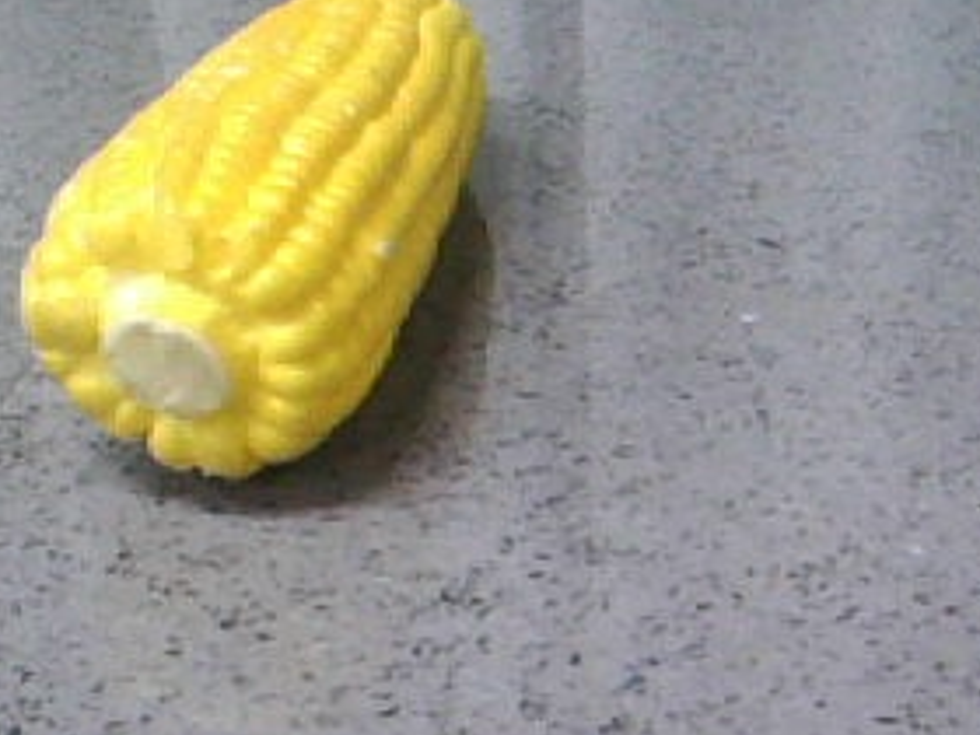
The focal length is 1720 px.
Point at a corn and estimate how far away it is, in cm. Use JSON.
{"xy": [260, 225], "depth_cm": 23.9}
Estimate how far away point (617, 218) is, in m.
0.352
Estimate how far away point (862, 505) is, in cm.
26.2
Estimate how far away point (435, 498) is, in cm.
26.2
